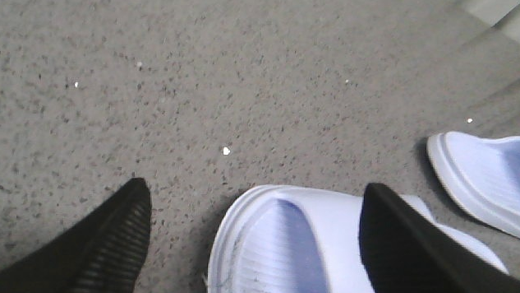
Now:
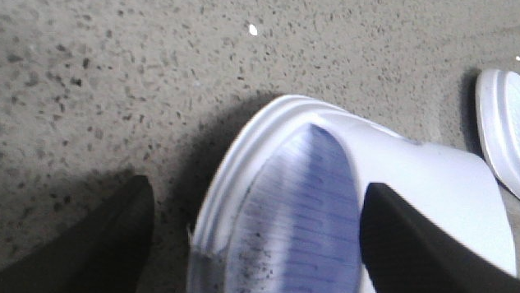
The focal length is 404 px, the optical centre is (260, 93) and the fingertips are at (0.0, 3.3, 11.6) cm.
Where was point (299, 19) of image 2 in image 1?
[258, 136]
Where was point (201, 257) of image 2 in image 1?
[215, 290]
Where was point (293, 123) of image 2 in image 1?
[261, 200]
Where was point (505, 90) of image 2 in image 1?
[448, 147]
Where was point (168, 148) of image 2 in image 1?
[184, 239]
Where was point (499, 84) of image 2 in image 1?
[443, 143]
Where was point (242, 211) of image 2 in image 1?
[238, 261]
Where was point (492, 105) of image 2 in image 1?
[443, 161]
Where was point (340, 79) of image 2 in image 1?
[303, 169]
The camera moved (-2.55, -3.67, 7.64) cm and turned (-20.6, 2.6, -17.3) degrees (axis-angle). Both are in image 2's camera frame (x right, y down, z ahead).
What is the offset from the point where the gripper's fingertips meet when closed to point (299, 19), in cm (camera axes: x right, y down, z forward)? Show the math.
In image 1: (258, 136)
Lens distortion: small
With the camera's turn undone = (258, 136) rotated by (20.6, -2.6, 17.3) degrees = (249, -15)
Parallax in x = 249 − 299 = -50 px
Pixels from centre = 249 − 260 = -11 px
Depth = (focal length × move right − pixels from centre × move ahead) ÷ parallax = (404 × (-2.55) − (-11) × 7.64) ÷ (-50) = (-1030.2 − (-84.04)) ÷ (-50) = -946.16 ÷ (-50) = 18.9 cm
Right of the camera = (x − centre x) × depth ÷ focal length = (299 − 260) × 18.9 ÷ 404 = 1.8 cm
Down from the camera = (y − centre y) × depth ÷ focal length = (19 − 93) × 18.9 ÷ 404 = -3.5 cm
From the fingertips = (right, down, depth) − fingertips = (1.8, -3.5, 18.9) − (0.0, 3.3, 11.6) = (1.8, -6.8, 7.3) cm
Between the fingers? no
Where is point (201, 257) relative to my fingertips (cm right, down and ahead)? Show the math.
In image 1: (215, 290)
Lens distortion: small
With the camera's turn undone = (215, 290) rotated by (20.6, -2.6, 17.3) degrees = (170, 112)
Parallax in y = 112 − 257 = -145 px
Pixels from centre = 112 − 93 = 19 px
Depth = (focal length × move down − pixels from centre × move ahead) ÷ parallax = (404 × (-3.67) − 19 × 7.64) ÷ (-145) = (-1482.68 − 145.16) ÷ (-145) = -1627.84 ÷ (-145) = 11.2 cm
Right of the camera = (x − centre x) × depth ÷ focal length = (201 − 260) × 11.2 ÷ 404 = -1.6 cm
Down from the camera = (y − centre y) × depth ÷ focal length = (257 − 93) × 11.2 ÷ 404 = 4.5 cm
From the fingertips = (right, down, depth) − fingertips = (-1.6, 4.5, 11.2) − (0.0, 3.3, 11.6) = (-1.6, 1.2, -0.4) cm
Between the fingers? maybe
